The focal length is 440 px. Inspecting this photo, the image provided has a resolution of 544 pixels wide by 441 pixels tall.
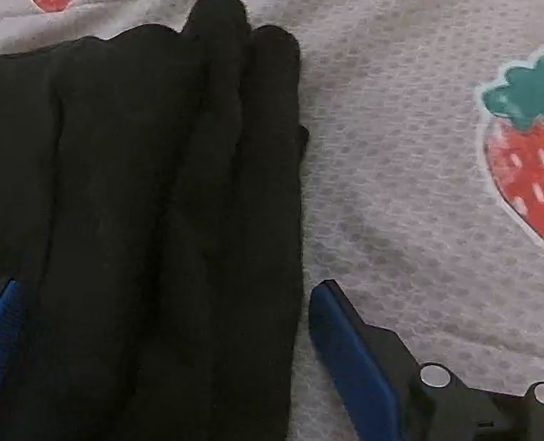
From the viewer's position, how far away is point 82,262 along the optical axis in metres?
0.11

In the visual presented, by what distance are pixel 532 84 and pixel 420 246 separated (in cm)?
6.3

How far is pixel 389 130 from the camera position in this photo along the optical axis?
13.0 centimetres

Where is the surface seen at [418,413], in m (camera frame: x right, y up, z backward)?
(0.030, -0.038, -0.076)

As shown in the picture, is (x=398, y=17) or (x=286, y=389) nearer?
(x=286, y=389)

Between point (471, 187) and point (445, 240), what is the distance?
17 millimetres

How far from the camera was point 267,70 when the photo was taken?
5.56 inches

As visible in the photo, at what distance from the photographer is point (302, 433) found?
104 mm

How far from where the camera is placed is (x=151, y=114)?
11.7 centimetres

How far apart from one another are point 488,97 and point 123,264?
0.12 metres

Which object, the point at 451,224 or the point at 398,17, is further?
the point at 398,17

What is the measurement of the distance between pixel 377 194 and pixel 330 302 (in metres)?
0.04

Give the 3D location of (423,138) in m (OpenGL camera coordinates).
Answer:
(0.046, 0.023, -0.125)

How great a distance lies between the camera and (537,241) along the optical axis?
0.10 meters

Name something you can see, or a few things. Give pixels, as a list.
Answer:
- garment (99,168)

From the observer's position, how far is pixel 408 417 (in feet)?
0.25

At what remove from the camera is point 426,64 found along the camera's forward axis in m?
0.13

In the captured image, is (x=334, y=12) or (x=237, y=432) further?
(x=334, y=12)
